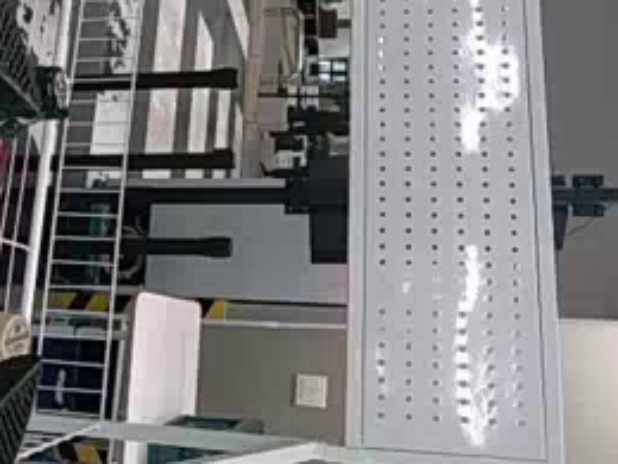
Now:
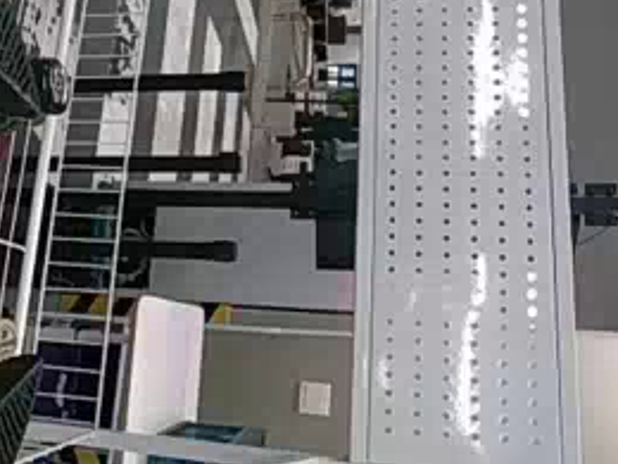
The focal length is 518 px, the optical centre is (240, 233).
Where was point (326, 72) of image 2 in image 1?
[318, 66]
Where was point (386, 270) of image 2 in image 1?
[377, 262]
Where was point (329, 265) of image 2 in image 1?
[323, 259]
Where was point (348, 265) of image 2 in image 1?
[341, 258]
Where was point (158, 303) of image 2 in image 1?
[154, 299]
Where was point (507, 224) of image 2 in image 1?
[492, 217]
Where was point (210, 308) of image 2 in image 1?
[206, 303]
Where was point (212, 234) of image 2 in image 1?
[207, 230]
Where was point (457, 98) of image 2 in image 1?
[443, 96]
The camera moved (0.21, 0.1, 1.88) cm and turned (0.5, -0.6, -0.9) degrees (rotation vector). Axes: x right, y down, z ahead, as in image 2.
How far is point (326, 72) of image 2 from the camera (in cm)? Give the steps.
In image 1: (318, 66)
Lens distortion: small
With the camera's turn undone = (318, 66) rotated by (-0.5, 0.6, 0.9) degrees = (326, 72)
Shift in x = 326 - 326 = 0 px, too small to triangulate
Estimated depth ≈ 738.6 cm
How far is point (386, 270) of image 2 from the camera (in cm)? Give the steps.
In image 1: (377, 262)
Lens distortion: small
With the camera's turn undone = (377, 262) rotated by (-0.5, 0.6, 0.9) degrees = (382, 269)
Shift in x = 382 - 386 = -4 px, too small to triangulate
Estimated depth ≈ 47.9 cm
